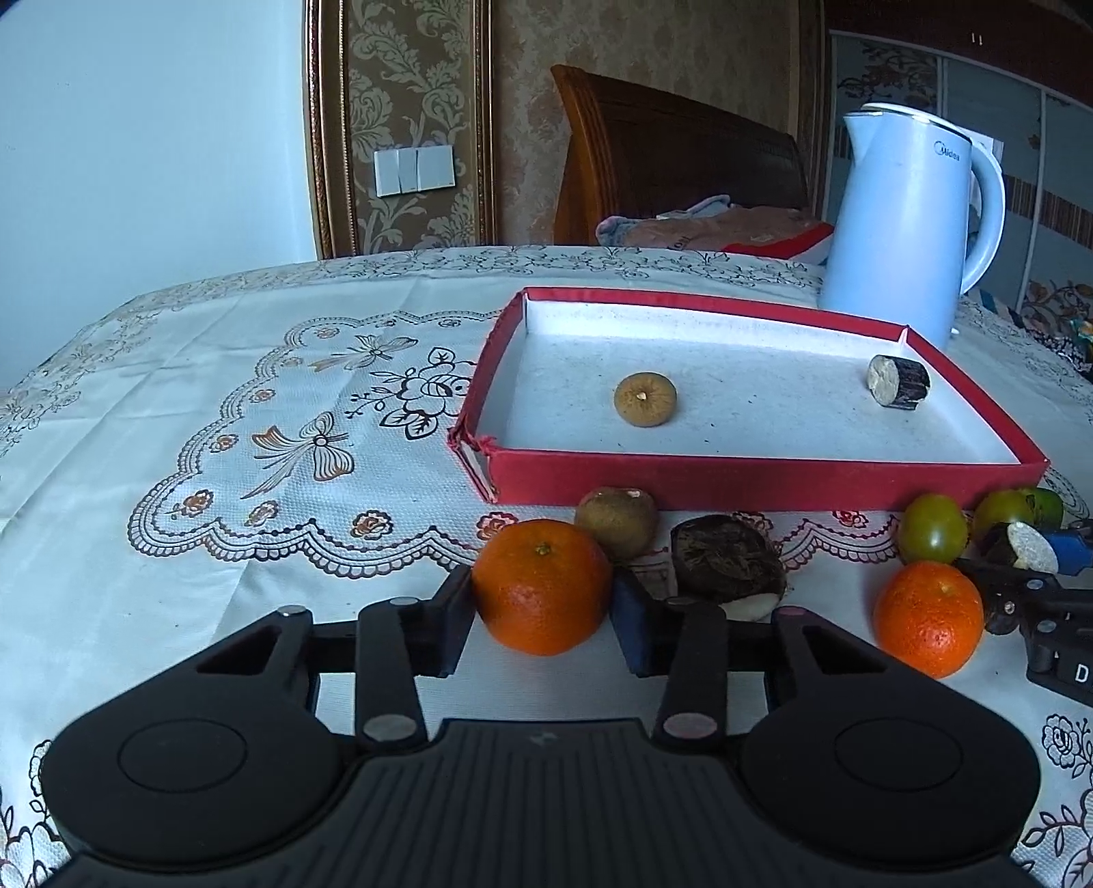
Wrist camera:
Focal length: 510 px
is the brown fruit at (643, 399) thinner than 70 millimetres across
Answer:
Yep.
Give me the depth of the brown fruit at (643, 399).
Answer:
246 millimetres.
